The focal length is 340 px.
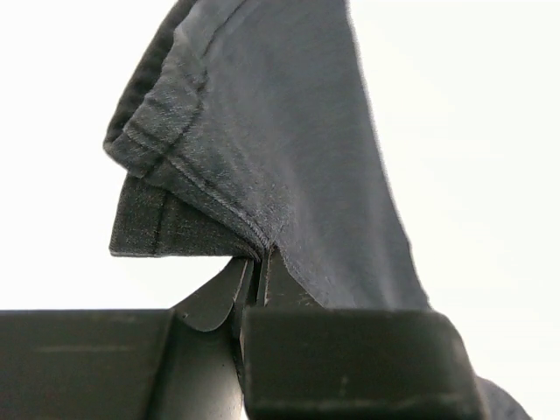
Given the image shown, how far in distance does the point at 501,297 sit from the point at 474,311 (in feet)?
0.141

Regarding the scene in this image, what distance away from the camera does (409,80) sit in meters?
0.268

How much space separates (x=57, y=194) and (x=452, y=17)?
312mm

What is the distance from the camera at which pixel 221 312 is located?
0.249ft

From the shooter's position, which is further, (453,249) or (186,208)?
(453,249)

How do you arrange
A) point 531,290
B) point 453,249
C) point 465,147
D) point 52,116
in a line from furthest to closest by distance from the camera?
point 531,290 → point 453,249 → point 465,147 → point 52,116

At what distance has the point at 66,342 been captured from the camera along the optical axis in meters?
0.033

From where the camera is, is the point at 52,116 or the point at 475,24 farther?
the point at 475,24

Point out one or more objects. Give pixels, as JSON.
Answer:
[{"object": "trousers", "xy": [280, 131]}]

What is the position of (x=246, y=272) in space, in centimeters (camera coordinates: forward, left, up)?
(10.7, 0.8, -1.8)

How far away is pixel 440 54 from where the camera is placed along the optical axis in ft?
0.866

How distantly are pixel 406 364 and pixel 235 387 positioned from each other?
50 millimetres

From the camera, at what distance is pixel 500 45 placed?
27.4 centimetres

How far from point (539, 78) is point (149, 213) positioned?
355mm

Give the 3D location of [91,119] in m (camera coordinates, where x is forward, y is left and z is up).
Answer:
(0.218, 0.116, 0.060)

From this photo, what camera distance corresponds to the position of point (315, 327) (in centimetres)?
3.3

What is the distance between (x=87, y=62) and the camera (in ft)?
0.664

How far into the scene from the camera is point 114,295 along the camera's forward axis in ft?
0.944
